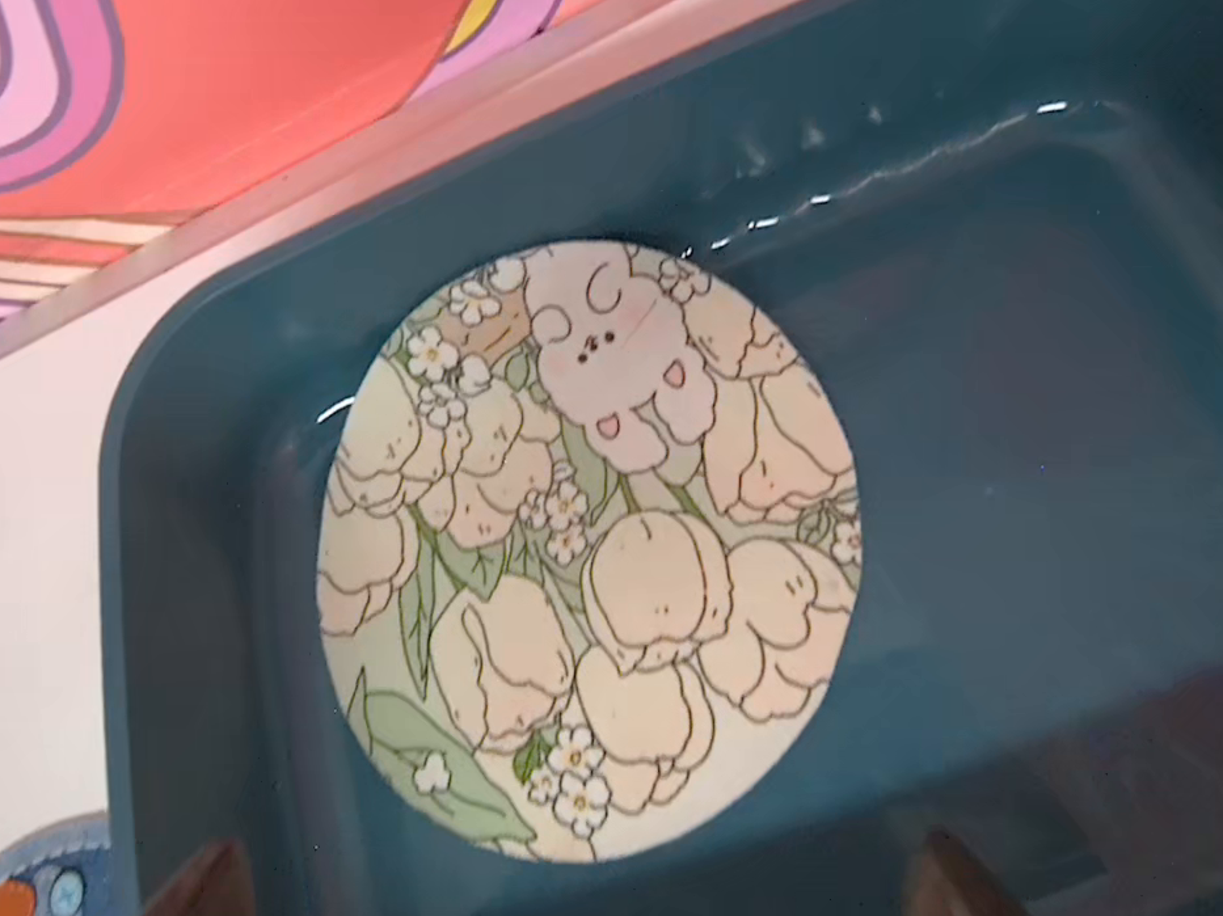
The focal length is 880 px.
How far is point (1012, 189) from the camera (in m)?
0.289
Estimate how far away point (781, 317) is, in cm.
29.5
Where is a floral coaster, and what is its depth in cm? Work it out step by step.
Pixel: (589, 575)
Endpoints: (330, 477), (845, 631)
Span in pixels = sqrt((845 - 330)^2 + (631 - 477)^2) = 538 px
Real span ≈ 17.6 cm
Distance = focal length * real span / span in pixels = 880 * 17.6 / 538 = 28.8 cm
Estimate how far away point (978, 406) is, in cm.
26.9
